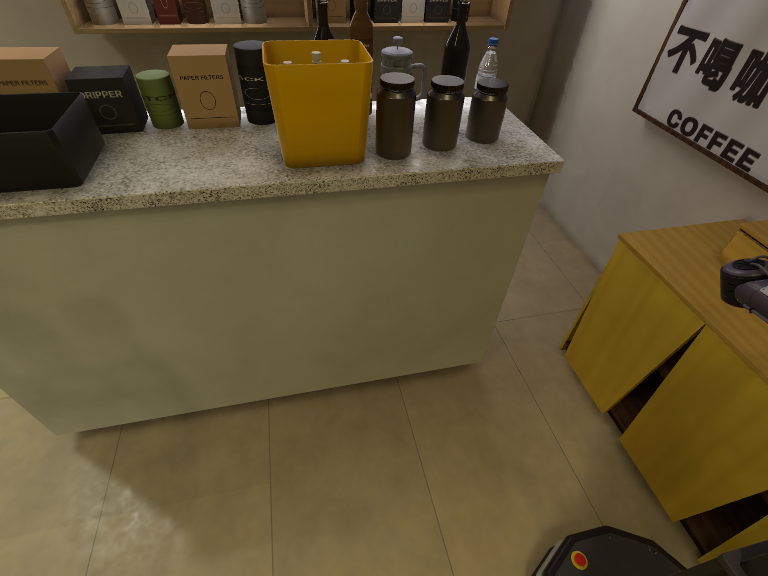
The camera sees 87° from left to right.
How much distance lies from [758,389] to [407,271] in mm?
1068

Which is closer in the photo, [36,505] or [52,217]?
[52,217]

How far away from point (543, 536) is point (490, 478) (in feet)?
0.839

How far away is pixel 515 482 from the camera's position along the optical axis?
5.259ft

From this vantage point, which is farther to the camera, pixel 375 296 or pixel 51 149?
pixel 375 296

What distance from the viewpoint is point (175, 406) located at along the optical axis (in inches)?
63.75

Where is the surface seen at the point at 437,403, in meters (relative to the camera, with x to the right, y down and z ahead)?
(0.244, 0.527, 1.837)

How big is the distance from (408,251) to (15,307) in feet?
3.748

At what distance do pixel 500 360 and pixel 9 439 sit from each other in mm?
2163

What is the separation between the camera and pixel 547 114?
112.24 inches

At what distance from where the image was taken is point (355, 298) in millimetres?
1412

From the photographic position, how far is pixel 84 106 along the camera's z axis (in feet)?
3.393

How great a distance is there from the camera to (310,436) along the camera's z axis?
5.588ft

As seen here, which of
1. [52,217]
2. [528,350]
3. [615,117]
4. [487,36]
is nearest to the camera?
[52,217]

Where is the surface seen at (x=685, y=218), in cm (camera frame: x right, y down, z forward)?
(144.8, -33.4, 193.4)

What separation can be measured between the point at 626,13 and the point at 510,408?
212.3cm

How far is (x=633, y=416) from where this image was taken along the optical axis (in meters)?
1.743

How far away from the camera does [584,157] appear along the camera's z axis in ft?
8.354

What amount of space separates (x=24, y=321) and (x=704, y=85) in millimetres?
2623

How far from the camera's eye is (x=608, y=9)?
87.33 inches

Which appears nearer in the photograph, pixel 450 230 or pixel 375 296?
pixel 450 230

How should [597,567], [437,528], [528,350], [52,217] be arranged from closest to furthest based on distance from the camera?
1. [52,217]
2. [597,567]
3. [437,528]
4. [528,350]

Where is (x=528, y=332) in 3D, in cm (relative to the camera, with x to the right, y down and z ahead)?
(77.4, 23.8, 215.7)
